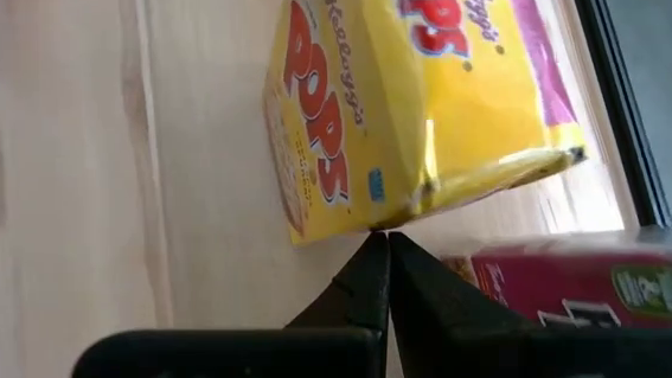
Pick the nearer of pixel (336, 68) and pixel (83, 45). Pixel (336, 68).
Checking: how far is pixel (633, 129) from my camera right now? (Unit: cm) 42.2 cm.
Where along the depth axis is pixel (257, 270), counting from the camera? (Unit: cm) 16.9 cm.
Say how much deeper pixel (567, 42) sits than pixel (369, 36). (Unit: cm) 35.8 cm.
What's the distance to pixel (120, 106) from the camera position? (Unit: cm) 30.8 cm.
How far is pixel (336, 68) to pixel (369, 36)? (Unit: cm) 1.6 cm.
